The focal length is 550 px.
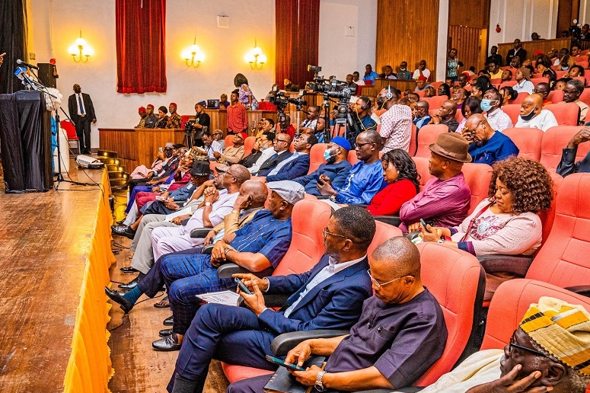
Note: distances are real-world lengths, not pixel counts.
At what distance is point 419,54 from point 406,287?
10805mm

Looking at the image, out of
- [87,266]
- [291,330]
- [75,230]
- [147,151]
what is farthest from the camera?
[147,151]

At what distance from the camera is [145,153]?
388 inches

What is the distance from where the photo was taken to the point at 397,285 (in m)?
1.64

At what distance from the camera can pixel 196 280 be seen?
274cm

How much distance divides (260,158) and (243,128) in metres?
3.18

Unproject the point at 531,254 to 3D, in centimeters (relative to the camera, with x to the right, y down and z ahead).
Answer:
(104, 26, 238)

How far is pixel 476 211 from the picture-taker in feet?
8.70

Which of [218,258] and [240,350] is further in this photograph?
[218,258]

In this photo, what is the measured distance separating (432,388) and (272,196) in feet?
5.49

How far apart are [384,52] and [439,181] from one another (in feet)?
34.5

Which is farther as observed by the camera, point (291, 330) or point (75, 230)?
point (75, 230)

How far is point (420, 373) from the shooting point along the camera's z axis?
62.1 inches

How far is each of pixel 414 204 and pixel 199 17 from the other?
9.95 metres

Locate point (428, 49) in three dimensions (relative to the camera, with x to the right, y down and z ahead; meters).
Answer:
(2.78, -3.07, 11.48)

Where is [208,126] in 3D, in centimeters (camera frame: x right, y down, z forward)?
(-151, -122, 974)

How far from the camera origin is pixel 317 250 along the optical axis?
8.22 feet

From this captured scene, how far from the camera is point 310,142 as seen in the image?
5.54 m

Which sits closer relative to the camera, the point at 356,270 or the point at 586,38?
the point at 356,270

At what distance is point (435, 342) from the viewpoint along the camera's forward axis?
5.17ft

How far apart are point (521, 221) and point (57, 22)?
10600 mm

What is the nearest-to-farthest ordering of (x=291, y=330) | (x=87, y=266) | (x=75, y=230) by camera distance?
(x=291, y=330) < (x=87, y=266) < (x=75, y=230)

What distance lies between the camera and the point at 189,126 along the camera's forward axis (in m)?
9.29
